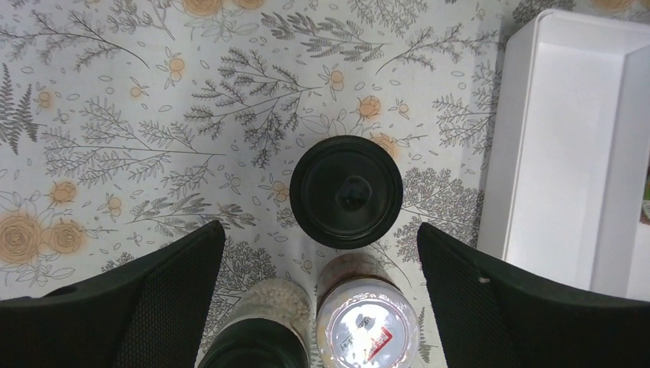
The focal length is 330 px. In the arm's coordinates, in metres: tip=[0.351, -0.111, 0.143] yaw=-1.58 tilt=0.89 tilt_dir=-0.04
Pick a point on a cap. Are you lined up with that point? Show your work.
Cap: at (346, 188)
Spot straight below the gripper: (320, 224)
Gap right in the picture ≈ 0.013 m
Gap up in the picture ≈ 0.019 m
Picture right, in the arm's axes = (cos(yaw), sin(yaw)) = (cos(-1.58), sin(-1.58)) = (-0.009, -1.000)
Picture up, in the arm's axes = (-sin(yaw), cos(yaw)) = (1.000, -0.009)
Move = gap right · picture right + gap up · picture up = 0.013 · (-0.009, -1.000) + 0.019 · (1.000, -0.009) = (0.019, -0.013) m
New position = tip + move = (0.351, -0.111) + (0.019, -0.013) = (0.370, -0.124) m
Distance to move = √(0.019² + (-0.013)²) = 0.023 m
Lined up (within 0.02 m)? 0.023 ≥ 0.02, so no
